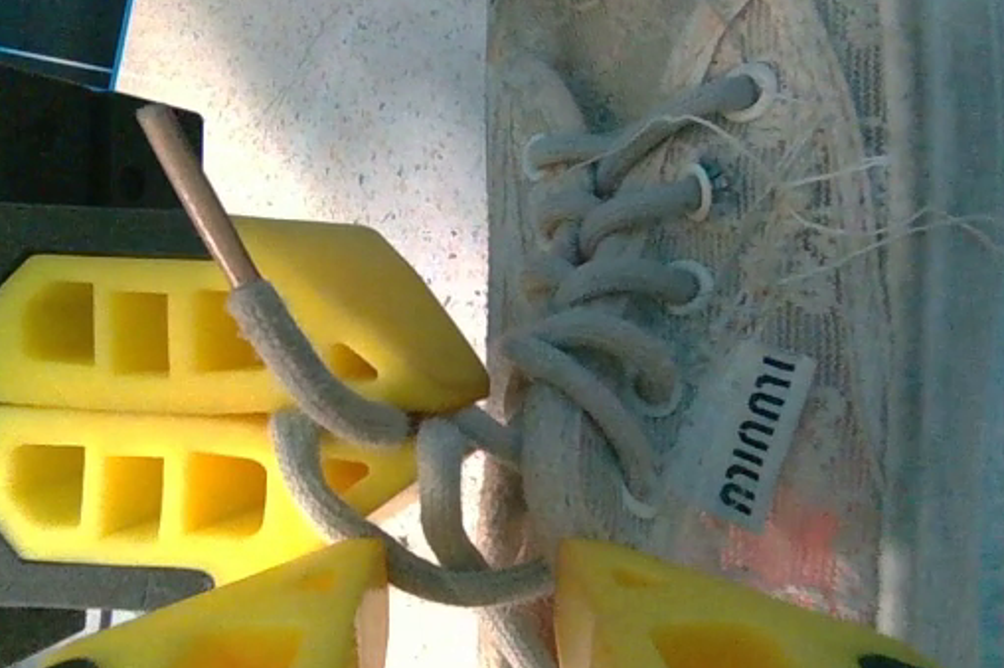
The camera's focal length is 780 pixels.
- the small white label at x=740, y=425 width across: 15 mm
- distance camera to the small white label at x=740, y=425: 113 mm
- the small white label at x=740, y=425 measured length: 26 mm
